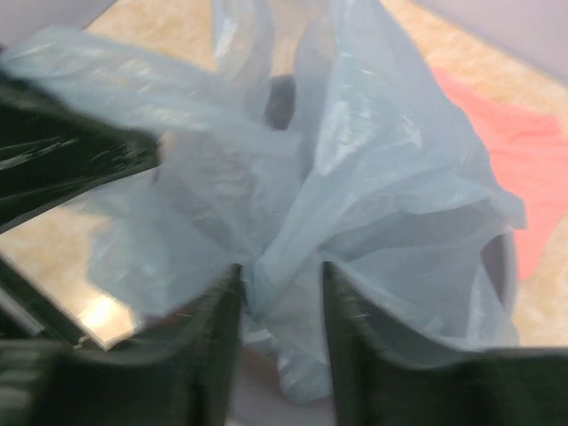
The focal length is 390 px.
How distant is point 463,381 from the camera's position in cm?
3.7

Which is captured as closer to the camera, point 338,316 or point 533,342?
point 338,316

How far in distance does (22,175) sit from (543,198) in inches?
22.66

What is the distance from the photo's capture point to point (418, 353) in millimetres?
66

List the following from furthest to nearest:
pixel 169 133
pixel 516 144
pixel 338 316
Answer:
1. pixel 516 144
2. pixel 169 133
3. pixel 338 316

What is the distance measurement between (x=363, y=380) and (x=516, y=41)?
0.689m

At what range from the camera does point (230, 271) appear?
5.11 inches

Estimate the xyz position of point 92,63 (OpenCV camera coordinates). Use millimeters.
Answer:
(-65, -51, 131)

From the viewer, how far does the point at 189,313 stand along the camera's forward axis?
93mm

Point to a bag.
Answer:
[422, 160]

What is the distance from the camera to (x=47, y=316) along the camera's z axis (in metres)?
0.490

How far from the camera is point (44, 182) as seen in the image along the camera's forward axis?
0.466 feet

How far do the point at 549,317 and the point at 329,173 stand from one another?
484 millimetres

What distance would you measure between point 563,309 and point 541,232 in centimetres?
10.1

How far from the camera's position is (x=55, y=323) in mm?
487

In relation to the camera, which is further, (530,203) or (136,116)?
(530,203)

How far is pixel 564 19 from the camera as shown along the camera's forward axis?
0.520 metres

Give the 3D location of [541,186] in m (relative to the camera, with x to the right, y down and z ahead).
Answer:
(0.350, -0.036, 0.509)
